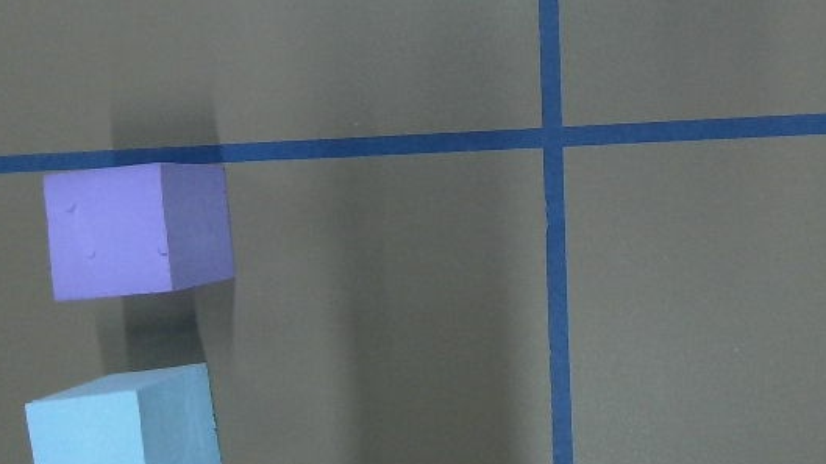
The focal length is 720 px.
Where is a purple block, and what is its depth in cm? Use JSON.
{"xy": [136, 232], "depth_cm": 33.5}
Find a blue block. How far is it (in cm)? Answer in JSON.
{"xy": [124, 444], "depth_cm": 33.3}
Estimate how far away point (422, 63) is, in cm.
37.7
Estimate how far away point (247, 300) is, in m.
0.391
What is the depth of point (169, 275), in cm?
33.3
